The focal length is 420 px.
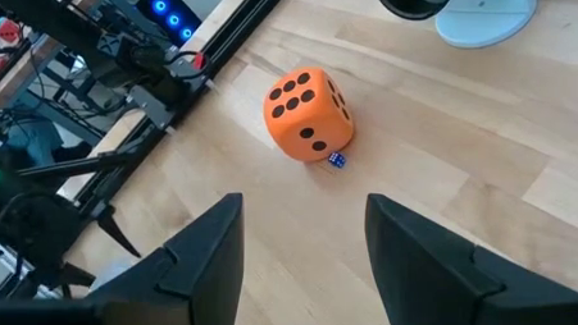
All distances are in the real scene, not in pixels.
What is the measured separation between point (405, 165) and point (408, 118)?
0.197ft

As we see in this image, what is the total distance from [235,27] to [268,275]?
48.1cm

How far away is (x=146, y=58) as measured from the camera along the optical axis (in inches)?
25.45

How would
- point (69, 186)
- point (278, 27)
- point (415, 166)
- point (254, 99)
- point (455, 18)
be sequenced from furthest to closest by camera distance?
point (69, 186) > point (278, 27) > point (254, 99) > point (455, 18) > point (415, 166)

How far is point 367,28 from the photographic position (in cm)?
58.0

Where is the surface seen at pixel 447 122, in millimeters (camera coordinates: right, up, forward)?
(164, 42, 435)

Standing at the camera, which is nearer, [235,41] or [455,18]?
[455,18]

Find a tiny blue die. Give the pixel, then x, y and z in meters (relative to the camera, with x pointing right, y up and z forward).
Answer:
(336, 159), at (0.054, 0.004, 0.481)

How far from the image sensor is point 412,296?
3.25 inches

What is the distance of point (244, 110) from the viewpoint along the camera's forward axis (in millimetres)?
643

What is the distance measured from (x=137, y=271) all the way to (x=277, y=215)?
0.436 metres

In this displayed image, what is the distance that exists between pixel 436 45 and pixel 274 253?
1.017 ft

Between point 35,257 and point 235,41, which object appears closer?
point 35,257

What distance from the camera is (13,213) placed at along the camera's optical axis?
0.412 metres

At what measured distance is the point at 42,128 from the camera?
6.421 feet

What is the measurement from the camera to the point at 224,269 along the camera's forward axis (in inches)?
3.10

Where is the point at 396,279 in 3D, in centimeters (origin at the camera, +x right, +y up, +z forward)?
(2.2, -2.4, 9.0)

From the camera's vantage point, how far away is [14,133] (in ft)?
6.114
